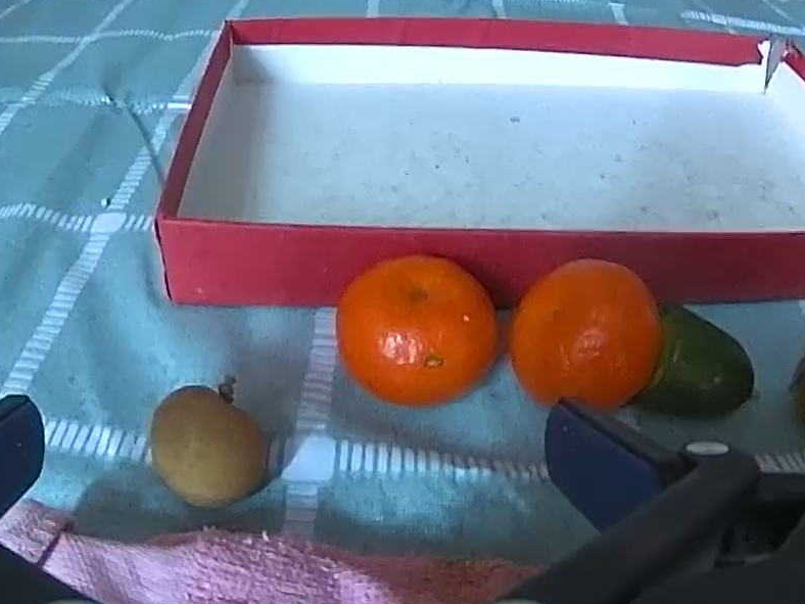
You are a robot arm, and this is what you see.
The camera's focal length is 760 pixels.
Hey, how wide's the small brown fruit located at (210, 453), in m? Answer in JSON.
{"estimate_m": 0.03}
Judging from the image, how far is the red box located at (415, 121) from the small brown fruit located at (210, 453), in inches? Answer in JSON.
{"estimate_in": 9}
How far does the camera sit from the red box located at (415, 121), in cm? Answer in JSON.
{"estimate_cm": 35}
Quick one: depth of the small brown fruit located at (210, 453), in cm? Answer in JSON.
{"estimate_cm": 17}
